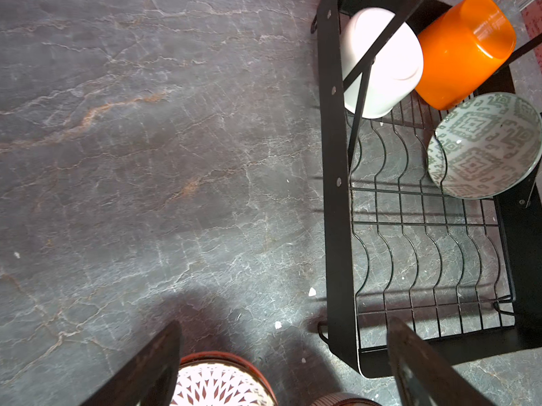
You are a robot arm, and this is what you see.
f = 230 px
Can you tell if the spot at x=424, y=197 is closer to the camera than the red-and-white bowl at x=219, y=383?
No
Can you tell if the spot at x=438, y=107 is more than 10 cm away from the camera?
Yes
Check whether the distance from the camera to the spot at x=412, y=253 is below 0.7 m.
Yes
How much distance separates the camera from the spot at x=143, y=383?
Approximately 0.072 m.
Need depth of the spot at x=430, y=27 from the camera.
The spot at x=430, y=27 sits about 0.285 m away.
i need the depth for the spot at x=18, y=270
Around 0.202 m.
